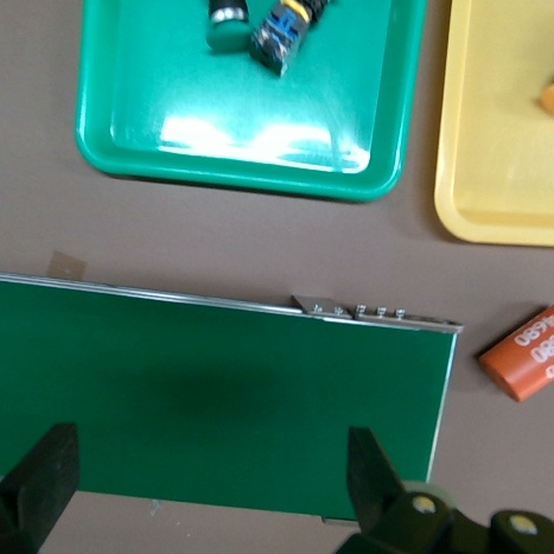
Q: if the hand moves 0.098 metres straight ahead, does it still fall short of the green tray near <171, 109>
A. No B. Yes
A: B
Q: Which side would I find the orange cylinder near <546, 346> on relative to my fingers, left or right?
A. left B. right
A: B
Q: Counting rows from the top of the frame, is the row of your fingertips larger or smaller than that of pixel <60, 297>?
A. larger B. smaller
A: A
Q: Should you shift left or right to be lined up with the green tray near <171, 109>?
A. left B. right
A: A
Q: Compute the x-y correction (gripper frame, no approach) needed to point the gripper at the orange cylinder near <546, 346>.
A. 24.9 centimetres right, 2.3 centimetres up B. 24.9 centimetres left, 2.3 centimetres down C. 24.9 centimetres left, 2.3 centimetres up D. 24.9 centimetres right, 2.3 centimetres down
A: D
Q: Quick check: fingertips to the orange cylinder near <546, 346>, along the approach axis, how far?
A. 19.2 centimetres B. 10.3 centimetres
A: A
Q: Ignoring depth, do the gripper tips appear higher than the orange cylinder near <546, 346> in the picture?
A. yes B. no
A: B
